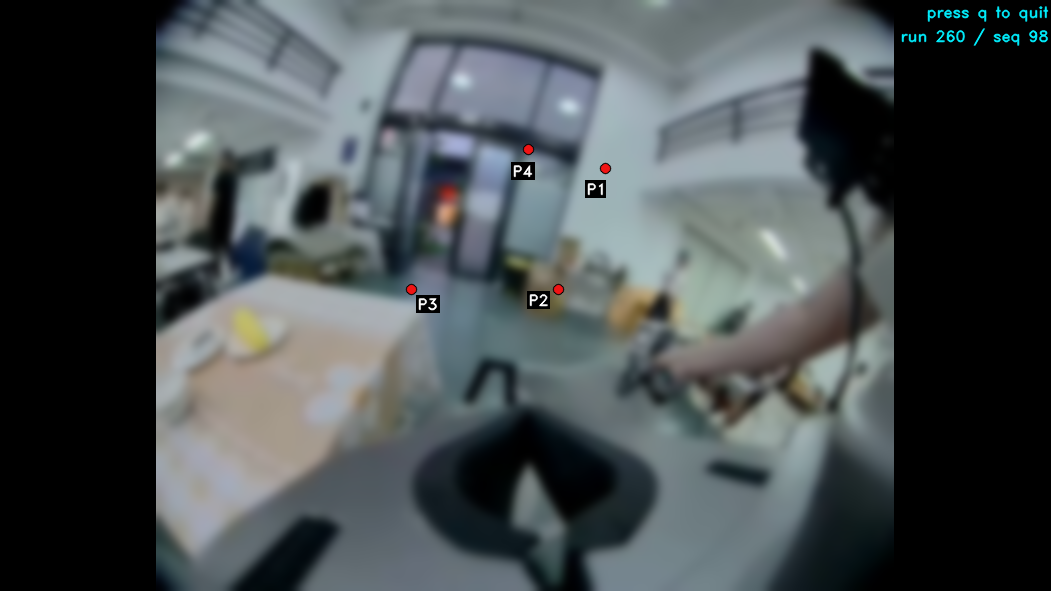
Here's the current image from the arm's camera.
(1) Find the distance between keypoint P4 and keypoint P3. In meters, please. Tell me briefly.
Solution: Just about 2.88 metres.
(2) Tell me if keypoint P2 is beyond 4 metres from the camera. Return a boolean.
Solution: False
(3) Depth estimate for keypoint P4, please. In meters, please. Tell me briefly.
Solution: 2.98 metres from the camera.
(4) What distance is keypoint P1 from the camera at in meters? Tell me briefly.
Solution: Somewhere near 2.90 metres.
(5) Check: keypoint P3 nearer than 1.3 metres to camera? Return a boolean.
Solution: False
